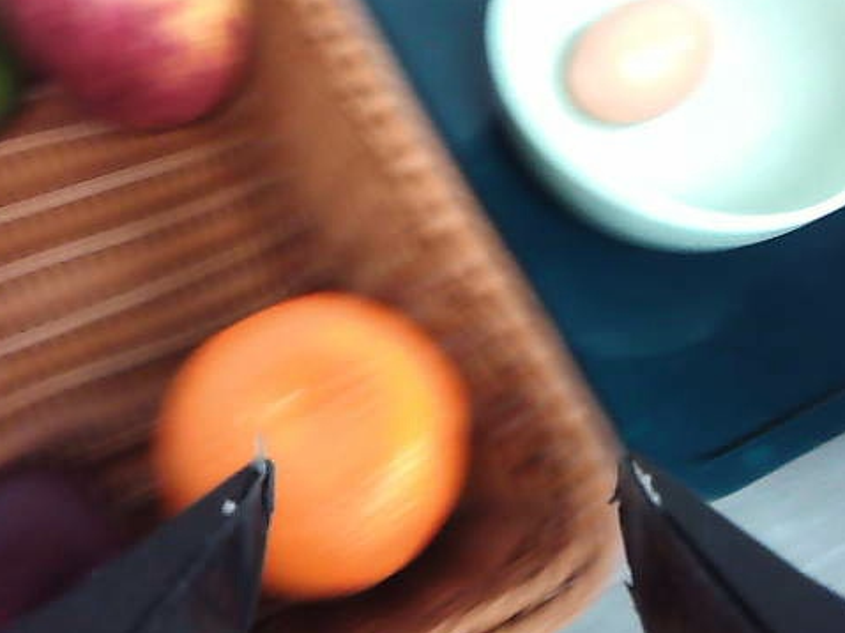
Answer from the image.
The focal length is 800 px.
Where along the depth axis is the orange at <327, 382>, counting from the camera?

7.7 in.

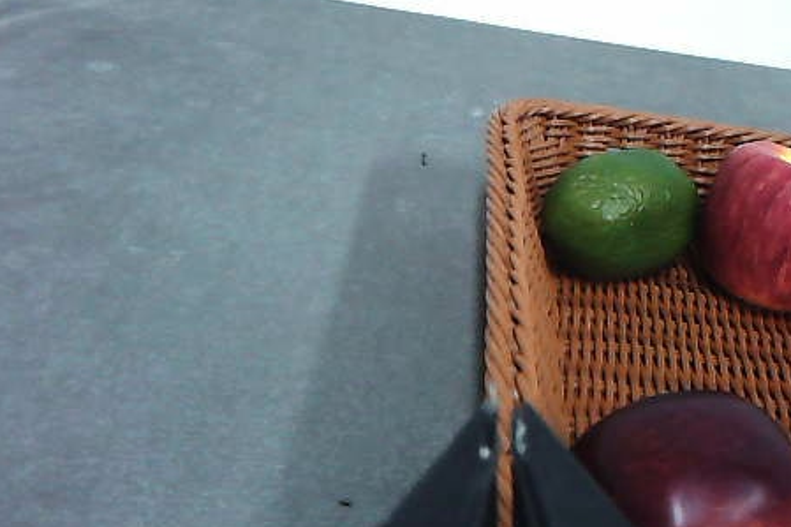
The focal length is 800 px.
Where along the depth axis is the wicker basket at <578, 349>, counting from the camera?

12.7 in.

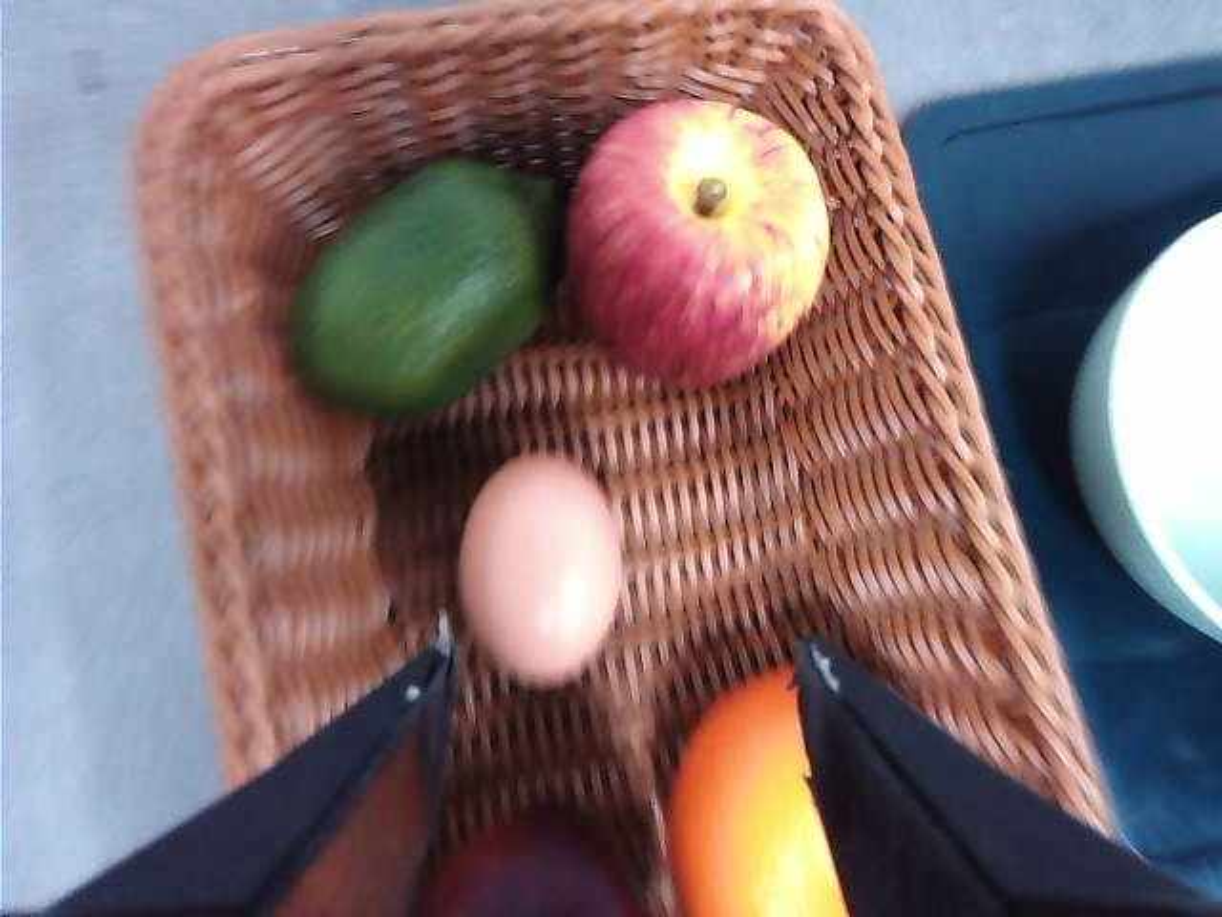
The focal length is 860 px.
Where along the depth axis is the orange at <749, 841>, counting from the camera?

7.8 in.

